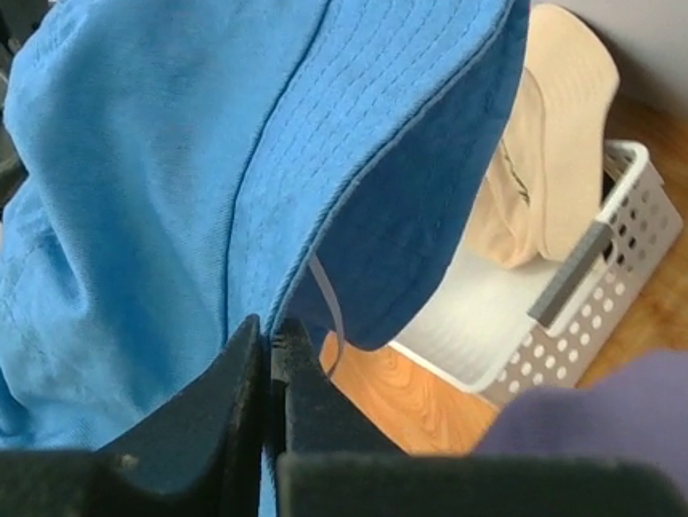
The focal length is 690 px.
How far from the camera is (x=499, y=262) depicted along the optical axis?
2.025 feet

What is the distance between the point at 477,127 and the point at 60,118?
0.106 m

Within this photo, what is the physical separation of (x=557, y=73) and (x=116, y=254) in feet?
1.555

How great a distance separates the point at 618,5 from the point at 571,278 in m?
0.203

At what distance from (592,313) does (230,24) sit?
388 millimetres

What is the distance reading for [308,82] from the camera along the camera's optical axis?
156 mm

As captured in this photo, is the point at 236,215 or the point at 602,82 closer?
the point at 236,215

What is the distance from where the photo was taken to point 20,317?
0.191m

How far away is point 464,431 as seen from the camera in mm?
558

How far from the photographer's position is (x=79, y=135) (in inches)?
6.88

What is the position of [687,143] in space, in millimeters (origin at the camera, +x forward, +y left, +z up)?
(568, -276, 93)

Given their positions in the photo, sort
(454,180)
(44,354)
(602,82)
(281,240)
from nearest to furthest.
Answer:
(281,240), (454,180), (44,354), (602,82)

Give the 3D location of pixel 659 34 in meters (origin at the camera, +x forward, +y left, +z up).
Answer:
(0.484, -0.218, 0.155)

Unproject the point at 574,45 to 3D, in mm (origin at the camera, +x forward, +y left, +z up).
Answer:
(557, -184, 170)

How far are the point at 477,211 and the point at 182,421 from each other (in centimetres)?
56.6

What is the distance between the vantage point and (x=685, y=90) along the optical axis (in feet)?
1.734

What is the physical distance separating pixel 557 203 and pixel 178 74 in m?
0.406

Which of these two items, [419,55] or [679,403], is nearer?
[419,55]

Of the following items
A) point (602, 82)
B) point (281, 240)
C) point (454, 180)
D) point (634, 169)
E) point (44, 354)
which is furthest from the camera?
point (602, 82)

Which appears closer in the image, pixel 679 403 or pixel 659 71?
pixel 679 403

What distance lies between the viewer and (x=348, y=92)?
0.482 feet

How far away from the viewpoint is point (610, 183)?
0.509 meters

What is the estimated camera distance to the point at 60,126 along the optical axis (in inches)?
6.88
